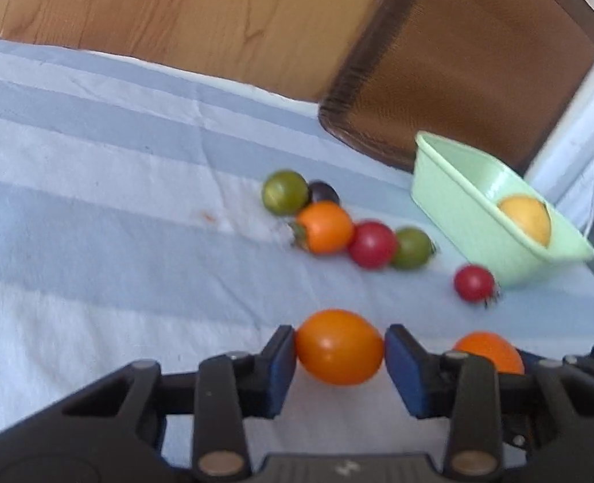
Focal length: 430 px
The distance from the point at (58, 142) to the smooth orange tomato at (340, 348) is 20 centimetres.
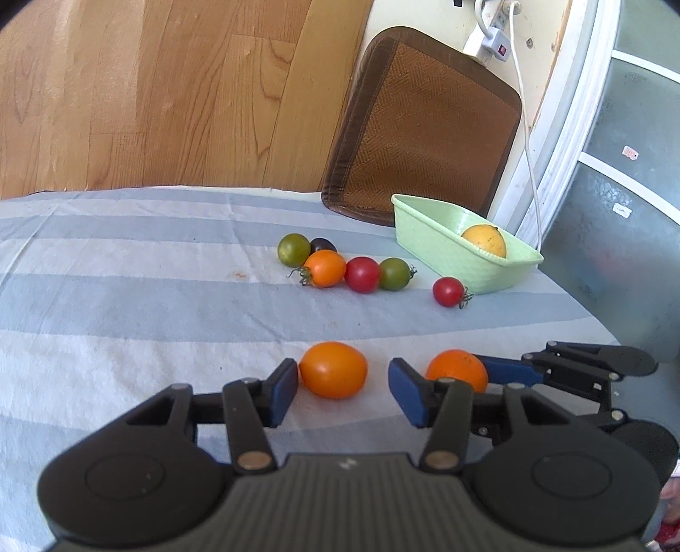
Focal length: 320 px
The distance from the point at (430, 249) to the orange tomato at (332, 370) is 23 centimetres.
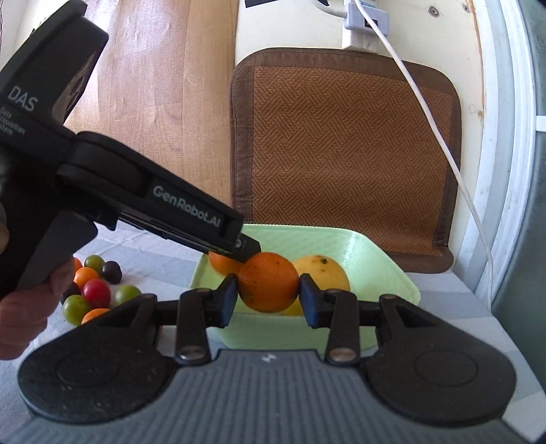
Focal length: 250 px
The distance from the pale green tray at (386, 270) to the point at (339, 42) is 34 centimetres.
